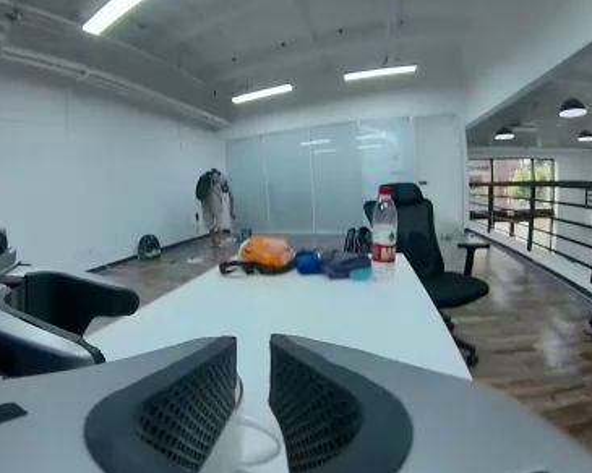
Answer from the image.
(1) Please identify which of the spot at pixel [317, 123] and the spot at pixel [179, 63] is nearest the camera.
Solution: The spot at pixel [179, 63].
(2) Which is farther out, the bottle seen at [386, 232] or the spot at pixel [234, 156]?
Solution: The spot at pixel [234, 156].
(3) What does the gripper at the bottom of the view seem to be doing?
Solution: Gripping or reaching for a white cup
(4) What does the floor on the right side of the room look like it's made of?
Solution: It looks like wood or wood-style planks.
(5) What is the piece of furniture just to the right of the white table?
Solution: A black office chair
